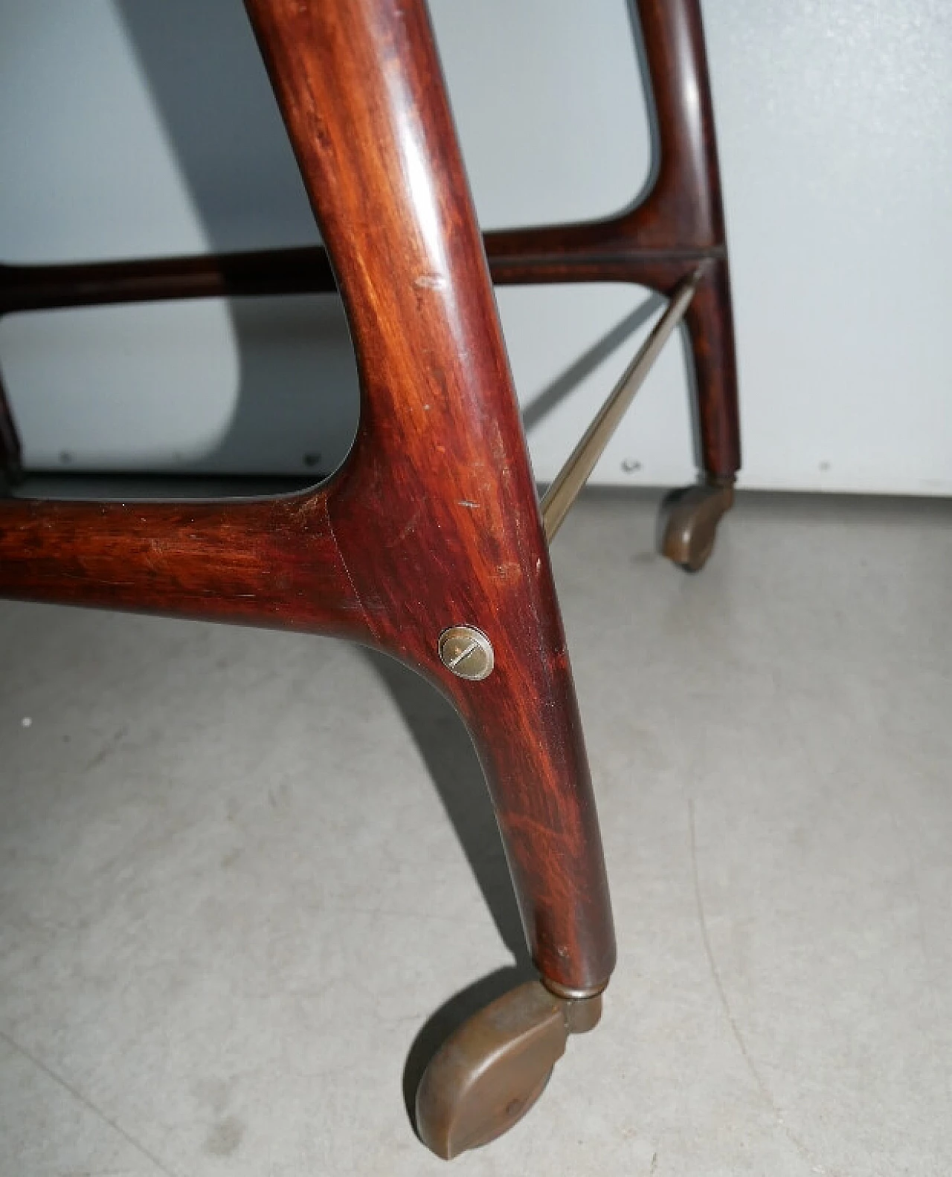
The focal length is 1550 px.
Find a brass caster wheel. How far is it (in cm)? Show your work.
Pixel: (497, 1068)
Opposite edges: (424, 1143), (591, 997)
Size in pixels = sqrt((591 - 424)^2 + (1143 - 997)^2) = 222 px
True size: about 6.5 cm
Distance from the camera = focal length * true size / size in pixels = 1550 * 6.5 / 222 = 45.4 cm
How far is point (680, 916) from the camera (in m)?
0.519
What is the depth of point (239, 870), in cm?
56.0
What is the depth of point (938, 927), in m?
0.504
